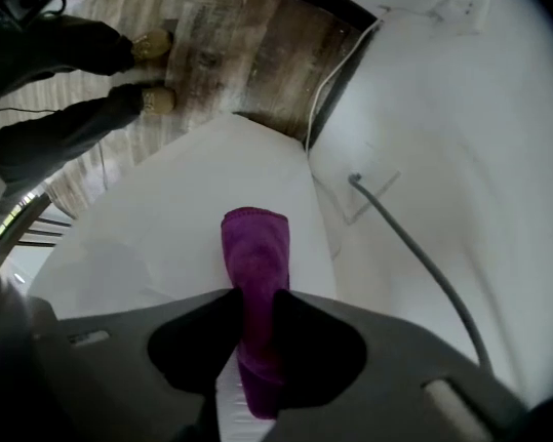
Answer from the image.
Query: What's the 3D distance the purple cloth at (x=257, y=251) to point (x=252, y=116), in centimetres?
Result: 52.3 centimeters.
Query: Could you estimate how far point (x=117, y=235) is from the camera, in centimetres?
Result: 9.8 centimeters.
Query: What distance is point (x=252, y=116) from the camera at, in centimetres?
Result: 46.1 centimeters.
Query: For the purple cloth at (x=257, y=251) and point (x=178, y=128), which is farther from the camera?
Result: Point (x=178, y=128).
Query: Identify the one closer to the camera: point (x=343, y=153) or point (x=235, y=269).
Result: Point (x=235, y=269).
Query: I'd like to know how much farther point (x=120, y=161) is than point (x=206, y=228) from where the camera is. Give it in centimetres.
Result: 42.0 centimeters.
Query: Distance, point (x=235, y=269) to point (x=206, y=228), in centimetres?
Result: 6.5 centimeters.
